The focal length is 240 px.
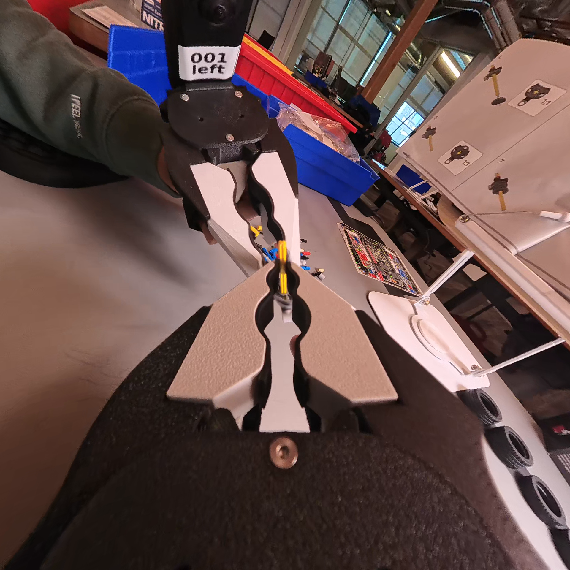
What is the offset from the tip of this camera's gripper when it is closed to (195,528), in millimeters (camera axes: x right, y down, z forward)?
(-15, 55, -113)

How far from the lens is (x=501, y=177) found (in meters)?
0.308

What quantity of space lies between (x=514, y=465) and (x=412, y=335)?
18.0 cm

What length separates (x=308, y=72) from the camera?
126.85 inches

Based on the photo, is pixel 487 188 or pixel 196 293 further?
pixel 487 188

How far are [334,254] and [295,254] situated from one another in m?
0.276

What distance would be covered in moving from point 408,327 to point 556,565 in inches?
10.41

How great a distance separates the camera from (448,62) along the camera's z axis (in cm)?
478.1

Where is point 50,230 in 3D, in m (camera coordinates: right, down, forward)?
(-0.192, -0.044, 0.195)

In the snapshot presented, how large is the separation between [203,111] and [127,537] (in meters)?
0.214

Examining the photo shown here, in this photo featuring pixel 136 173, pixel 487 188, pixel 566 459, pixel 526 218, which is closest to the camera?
pixel 136 173

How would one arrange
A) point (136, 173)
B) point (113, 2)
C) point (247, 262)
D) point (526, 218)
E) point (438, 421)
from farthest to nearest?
point (113, 2) > point (526, 218) > point (136, 173) > point (247, 262) > point (438, 421)

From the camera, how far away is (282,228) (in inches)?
6.67

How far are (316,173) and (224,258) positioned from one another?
0.403 m

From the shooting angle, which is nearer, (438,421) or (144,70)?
(438,421)

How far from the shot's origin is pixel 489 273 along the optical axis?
1422mm

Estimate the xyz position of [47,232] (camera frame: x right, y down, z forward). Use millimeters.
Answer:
(-192, -43, 193)

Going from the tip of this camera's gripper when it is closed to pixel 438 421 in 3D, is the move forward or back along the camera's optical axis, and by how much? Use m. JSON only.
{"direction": "back", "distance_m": 0.094}

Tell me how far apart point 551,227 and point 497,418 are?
0.792 ft

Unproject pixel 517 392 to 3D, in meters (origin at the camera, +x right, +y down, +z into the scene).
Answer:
(1.529, 0.706, 1.572)

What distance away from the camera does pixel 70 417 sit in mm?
132

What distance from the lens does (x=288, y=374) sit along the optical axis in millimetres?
221

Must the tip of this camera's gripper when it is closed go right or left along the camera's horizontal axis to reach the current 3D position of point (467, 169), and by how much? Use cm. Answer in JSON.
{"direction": "right", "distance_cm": 25.4}

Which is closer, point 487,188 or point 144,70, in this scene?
point 487,188

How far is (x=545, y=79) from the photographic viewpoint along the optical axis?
11.81 inches

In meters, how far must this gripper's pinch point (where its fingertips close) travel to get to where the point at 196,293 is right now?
0.115

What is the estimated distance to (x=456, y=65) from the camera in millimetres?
4680
